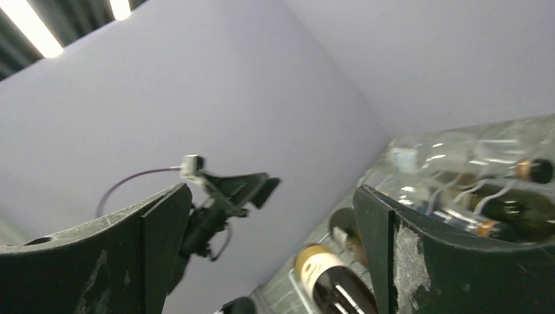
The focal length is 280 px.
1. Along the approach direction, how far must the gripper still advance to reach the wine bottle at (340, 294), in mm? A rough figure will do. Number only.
17
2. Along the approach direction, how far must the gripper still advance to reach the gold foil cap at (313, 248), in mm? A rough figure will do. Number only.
105
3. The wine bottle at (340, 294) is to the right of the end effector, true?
Yes.
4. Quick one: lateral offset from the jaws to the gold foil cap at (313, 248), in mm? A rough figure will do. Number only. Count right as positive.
56
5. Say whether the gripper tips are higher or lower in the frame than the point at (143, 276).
Higher.
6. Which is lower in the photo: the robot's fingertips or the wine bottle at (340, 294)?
The wine bottle at (340, 294).
